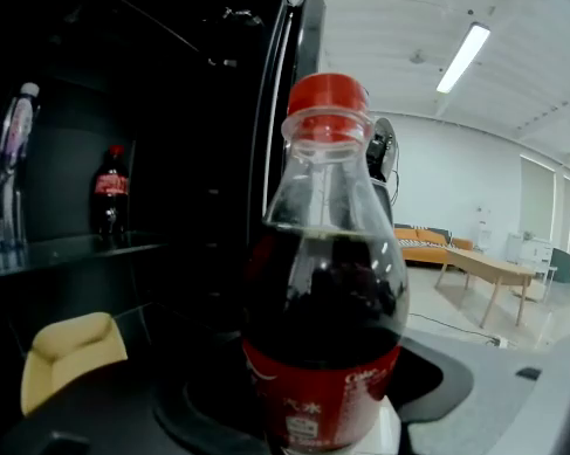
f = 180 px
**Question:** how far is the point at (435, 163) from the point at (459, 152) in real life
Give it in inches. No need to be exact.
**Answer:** 22

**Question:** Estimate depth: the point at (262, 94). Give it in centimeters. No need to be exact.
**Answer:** 20

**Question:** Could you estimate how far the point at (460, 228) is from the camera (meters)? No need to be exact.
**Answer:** 2.18

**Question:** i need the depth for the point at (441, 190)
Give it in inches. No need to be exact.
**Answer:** 92

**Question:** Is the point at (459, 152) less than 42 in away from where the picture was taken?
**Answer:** No

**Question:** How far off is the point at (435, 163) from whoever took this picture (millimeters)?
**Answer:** 2351

